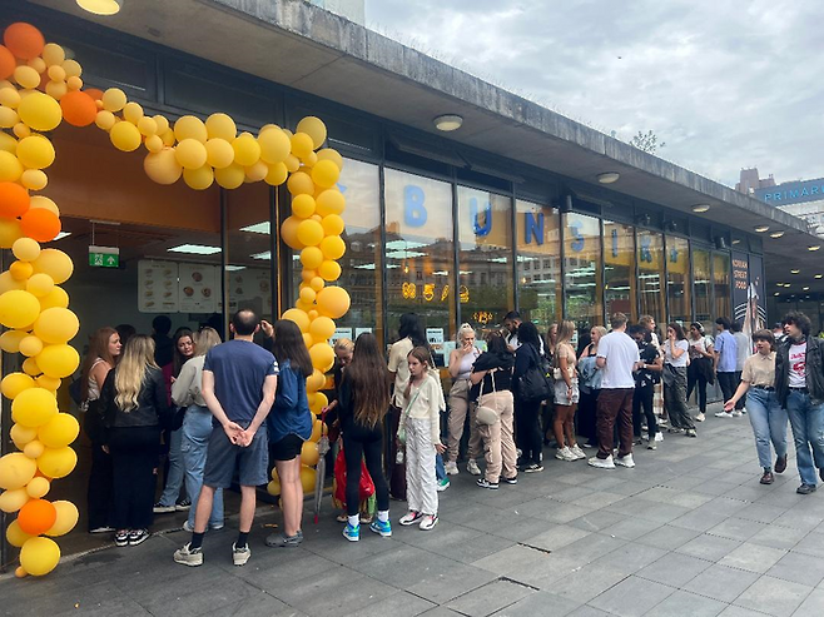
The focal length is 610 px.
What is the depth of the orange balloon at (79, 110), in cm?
418.0
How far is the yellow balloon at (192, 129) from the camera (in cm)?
466.4
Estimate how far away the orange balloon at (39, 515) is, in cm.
390.0
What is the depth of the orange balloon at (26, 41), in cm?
397.1
